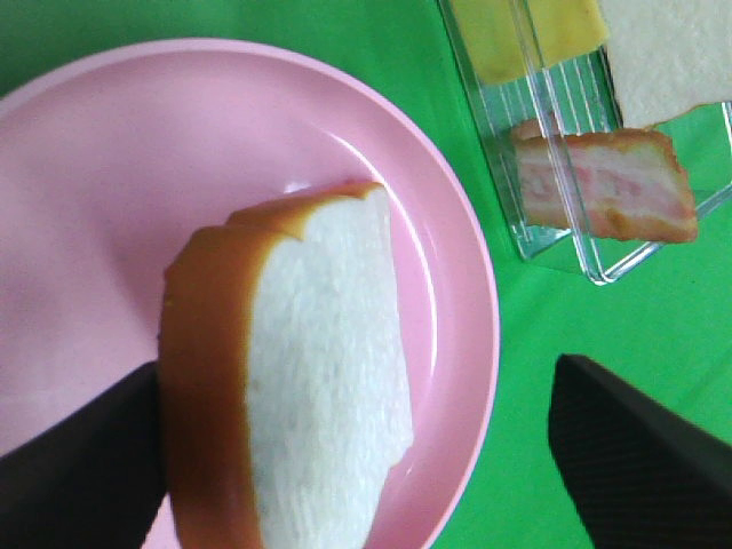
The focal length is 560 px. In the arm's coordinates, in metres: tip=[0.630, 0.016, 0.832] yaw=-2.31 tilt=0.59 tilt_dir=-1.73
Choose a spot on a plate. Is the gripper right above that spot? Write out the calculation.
Plate: at (133, 145)
Going straight down, the gripper lands at: (226, 320)
Error right in the image ~ -0.032 m
Error up in the image ~ 0.060 m
Image right, in the arm's axes = (cos(yaw), sin(yaw)) = (cos(-2.31), sin(-2.31)) = (-0.674, -0.739)
Image up, in the arm's axes = (-sin(yaw), cos(yaw)) = (0.739, -0.674)
Move = error right * image right + error up * image up = -0.032 * (-0.674, -0.739) + 0.060 * (0.739, -0.674) = (0.066, -0.017) m
Goal = tip + move = (0.630, 0.016) + (0.066, -0.017) = (0.696, -0.001) m
Distance to move = sqrt(0.066**2 + (-0.017)**2) = 0.068 m
Lined up (within 0.02 m)? 0.068 >= 0.02, so no
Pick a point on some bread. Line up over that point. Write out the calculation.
Bread: at (669, 46)
Going straight down, the gripper lands at: (226, 320)
Error right in the image ~ 0.213 m
Error up in the image ~ 0.125 m
Image right, in the arm's axes = (cos(yaw), sin(yaw)) = (cos(-2.31), sin(-2.31)) = (-0.674, -0.739)
Image up, in the arm's axes = (-sin(yaw), cos(yaw)) = (0.739, -0.674)
Move = error right * image right + error up * image up = 0.213 * (-0.674, -0.739) + 0.125 * (0.739, -0.674) = (-0.051, -0.242) m
Goal = tip + move = (0.630, 0.016) + (-0.051, -0.242) = (0.579, -0.226) m
Distance to move = sqrt((-0.051)**2 + (-0.242)**2) = 0.247 m
Lined up already (within 0.02 m)? 0.247 >= 0.02, so no
